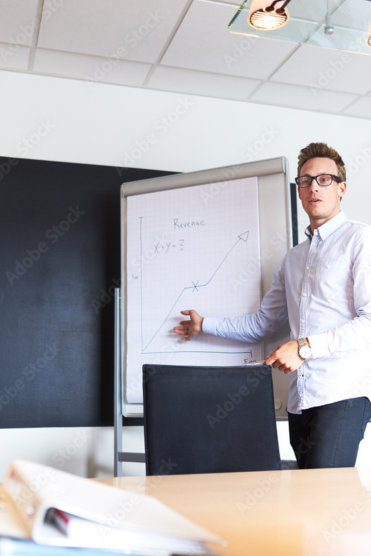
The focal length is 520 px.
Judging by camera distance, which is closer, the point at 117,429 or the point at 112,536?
the point at 112,536

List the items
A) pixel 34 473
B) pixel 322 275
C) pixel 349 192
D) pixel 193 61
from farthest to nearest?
pixel 349 192 → pixel 193 61 → pixel 322 275 → pixel 34 473

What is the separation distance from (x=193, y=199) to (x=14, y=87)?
4.88 feet

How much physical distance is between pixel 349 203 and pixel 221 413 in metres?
2.85

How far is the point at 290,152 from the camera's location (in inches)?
156

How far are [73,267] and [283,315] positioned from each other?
137cm

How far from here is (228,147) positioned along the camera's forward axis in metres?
3.82

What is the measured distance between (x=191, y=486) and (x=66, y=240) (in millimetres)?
2411

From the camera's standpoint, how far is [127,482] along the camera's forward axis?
114 cm

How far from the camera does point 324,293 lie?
2.26 m

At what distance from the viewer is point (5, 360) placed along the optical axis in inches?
120

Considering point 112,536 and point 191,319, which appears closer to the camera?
point 112,536

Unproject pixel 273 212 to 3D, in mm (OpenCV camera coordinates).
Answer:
(475, -353, 2796)

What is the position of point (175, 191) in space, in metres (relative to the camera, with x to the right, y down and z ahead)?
(-0.06, -0.51, 3.02)

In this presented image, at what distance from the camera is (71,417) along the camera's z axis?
3110 mm

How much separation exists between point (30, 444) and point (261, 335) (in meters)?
1.52

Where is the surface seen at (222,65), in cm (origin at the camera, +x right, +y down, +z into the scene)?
(25, -140, 342)

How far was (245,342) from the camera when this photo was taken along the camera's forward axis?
2720mm

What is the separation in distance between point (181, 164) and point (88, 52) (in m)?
0.94

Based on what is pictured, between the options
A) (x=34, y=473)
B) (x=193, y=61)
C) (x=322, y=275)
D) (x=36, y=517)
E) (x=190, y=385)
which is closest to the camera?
(x=36, y=517)

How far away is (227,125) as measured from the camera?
3844 millimetres

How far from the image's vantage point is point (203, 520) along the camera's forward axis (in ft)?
2.67

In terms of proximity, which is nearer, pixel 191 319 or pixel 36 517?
pixel 36 517
